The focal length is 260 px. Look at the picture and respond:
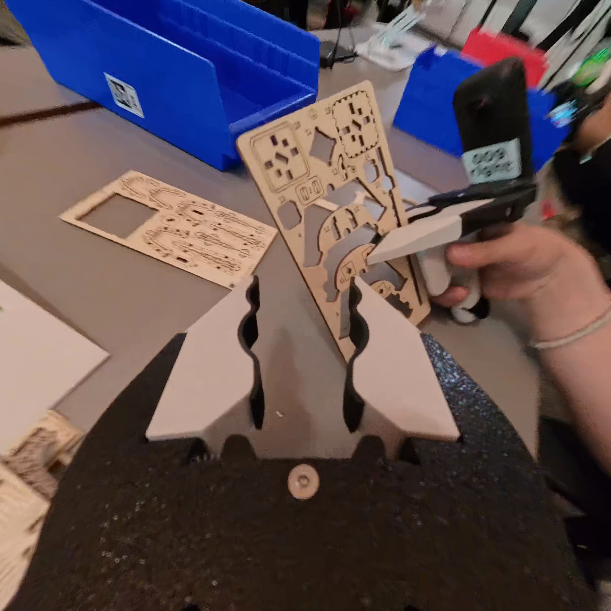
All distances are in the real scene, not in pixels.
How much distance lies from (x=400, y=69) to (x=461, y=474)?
1.037 meters

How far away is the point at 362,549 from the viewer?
0.042 metres

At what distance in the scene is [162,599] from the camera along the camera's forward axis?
0.037 meters

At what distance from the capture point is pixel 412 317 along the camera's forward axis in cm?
19.6

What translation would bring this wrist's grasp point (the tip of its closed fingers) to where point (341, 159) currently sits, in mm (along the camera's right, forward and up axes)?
(20, -8, 68)

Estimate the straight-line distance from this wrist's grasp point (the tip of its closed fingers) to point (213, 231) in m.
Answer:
0.144

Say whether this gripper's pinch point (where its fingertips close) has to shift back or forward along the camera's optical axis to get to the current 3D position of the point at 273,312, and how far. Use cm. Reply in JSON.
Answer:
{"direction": "forward", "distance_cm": 6.6}

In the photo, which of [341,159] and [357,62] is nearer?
[341,159]

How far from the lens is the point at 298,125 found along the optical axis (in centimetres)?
12.6

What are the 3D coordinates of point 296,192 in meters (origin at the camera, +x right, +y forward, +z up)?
(-0.005, 0.134, 0.059)

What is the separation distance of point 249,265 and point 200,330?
0.151 metres

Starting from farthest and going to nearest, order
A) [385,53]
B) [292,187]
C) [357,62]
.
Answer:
[385,53] → [357,62] → [292,187]

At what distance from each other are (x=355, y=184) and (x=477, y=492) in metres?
0.372

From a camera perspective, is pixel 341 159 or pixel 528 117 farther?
pixel 528 117

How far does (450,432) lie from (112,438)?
3.19 inches

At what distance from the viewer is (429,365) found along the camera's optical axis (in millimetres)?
80

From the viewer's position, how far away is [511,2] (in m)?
3.173

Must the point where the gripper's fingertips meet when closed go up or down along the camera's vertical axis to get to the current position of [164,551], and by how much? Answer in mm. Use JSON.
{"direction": "down", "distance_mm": 54}

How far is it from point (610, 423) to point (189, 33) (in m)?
0.703

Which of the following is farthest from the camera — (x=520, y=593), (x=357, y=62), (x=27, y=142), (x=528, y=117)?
(x=357, y=62)

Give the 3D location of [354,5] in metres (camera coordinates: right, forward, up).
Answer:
(0.543, 2.866, 3.353)

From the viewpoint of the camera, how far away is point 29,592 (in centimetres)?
4.1

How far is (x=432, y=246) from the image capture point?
168 mm

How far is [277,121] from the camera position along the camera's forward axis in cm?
12.0

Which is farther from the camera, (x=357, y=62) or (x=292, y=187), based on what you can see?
(x=357, y=62)

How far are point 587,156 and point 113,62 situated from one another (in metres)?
0.948

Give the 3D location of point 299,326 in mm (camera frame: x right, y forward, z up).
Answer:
(-5, 217, -18)
